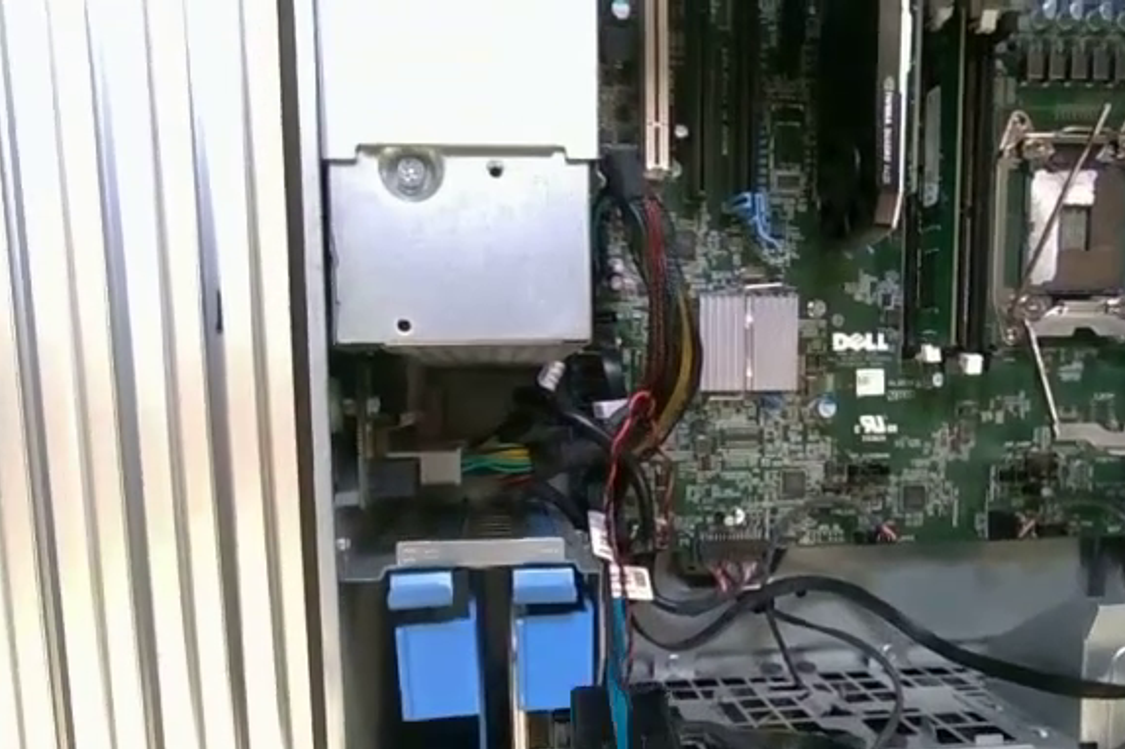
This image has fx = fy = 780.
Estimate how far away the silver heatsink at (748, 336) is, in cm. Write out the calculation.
True span ≈ 4.3 cm
Endpoints: (748, 293), (748, 393)
Apparent span = 393 - 293 = 100 px
Distance = focal length × true span / apparent span = 780 × 4.3 / 100 = 33.5 cm
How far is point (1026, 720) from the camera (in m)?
0.302
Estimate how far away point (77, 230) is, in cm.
33.0
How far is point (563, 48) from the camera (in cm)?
18.3
